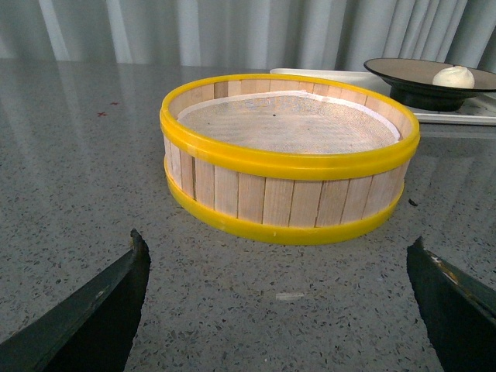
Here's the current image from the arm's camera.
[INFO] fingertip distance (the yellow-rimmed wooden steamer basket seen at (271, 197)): 9.5 cm
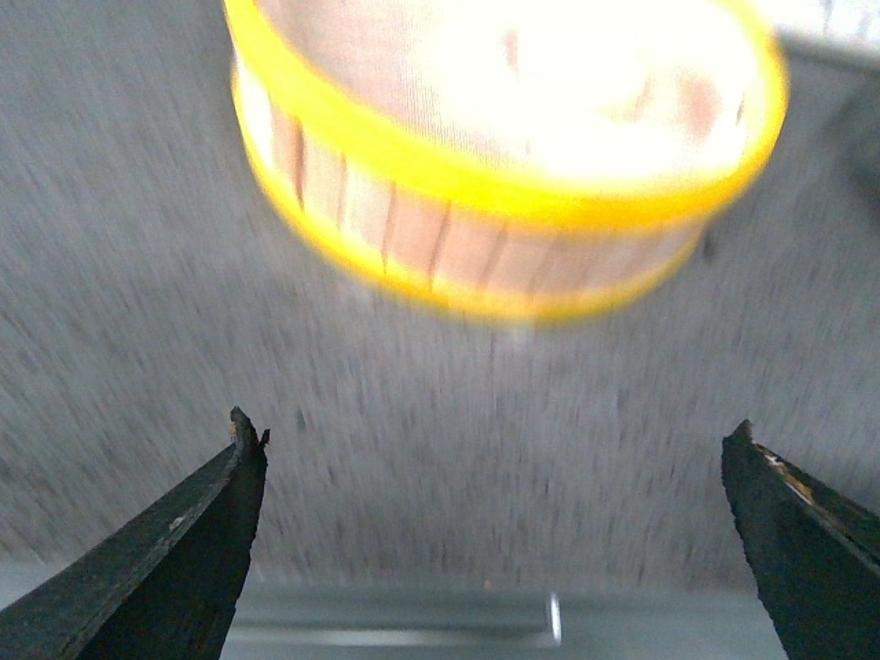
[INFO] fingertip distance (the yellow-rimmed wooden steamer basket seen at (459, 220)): 8.0 cm
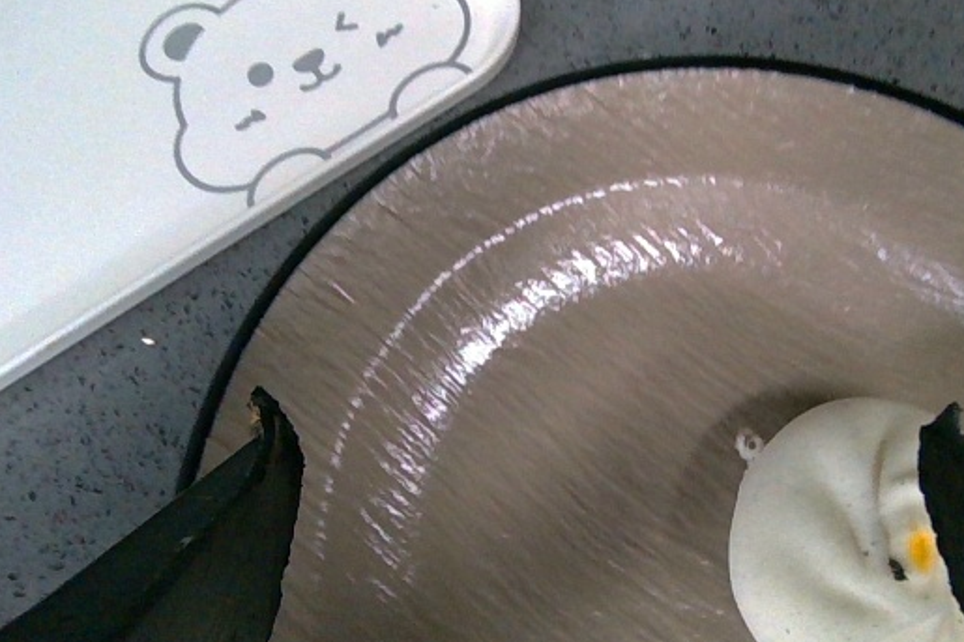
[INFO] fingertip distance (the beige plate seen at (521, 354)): 8.5 cm
